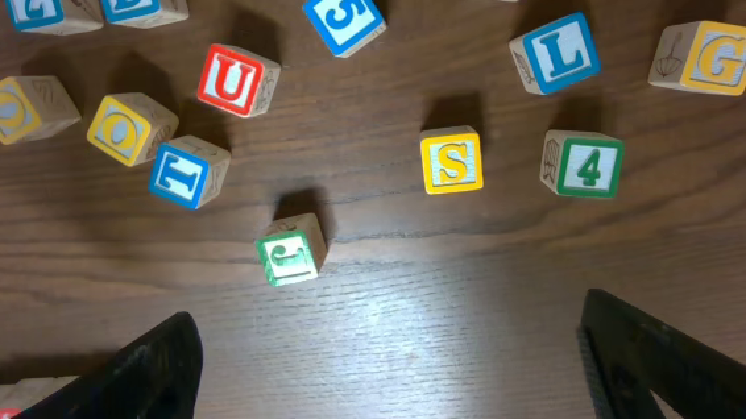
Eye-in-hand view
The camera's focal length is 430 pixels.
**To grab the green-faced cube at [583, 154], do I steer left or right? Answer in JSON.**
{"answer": "right"}

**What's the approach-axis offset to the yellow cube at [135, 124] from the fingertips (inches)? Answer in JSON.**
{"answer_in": 6}

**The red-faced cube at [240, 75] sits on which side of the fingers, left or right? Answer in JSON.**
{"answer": "left"}

